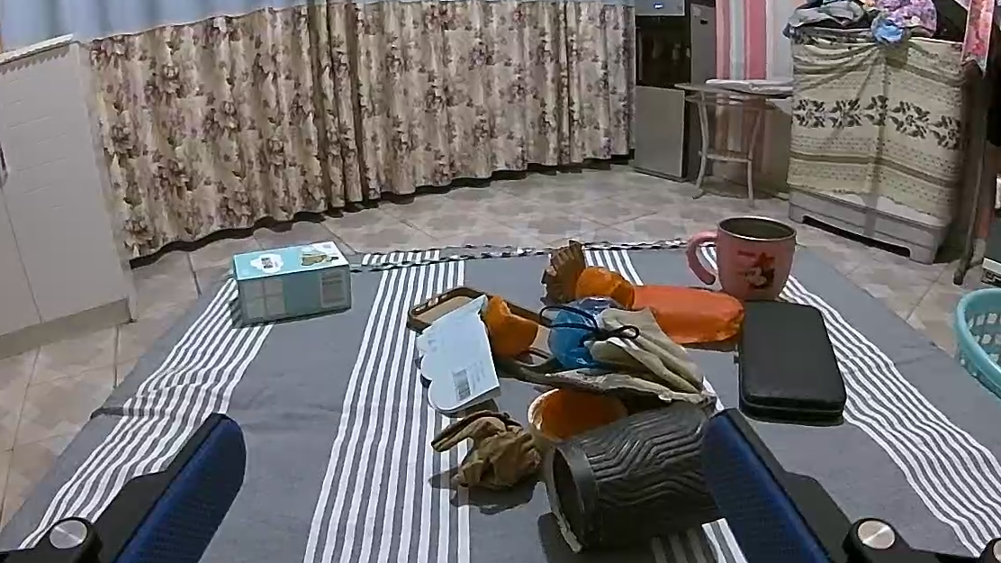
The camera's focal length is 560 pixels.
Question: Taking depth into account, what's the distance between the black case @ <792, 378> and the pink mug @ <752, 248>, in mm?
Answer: Estimated: 148 millimetres.

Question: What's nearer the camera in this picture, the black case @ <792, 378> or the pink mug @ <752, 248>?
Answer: The black case, it seems.

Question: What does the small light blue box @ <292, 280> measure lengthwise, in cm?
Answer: Roughly 10.7 centimetres.

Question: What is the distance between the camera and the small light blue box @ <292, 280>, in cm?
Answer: About 49.7 centimetres from the camera.

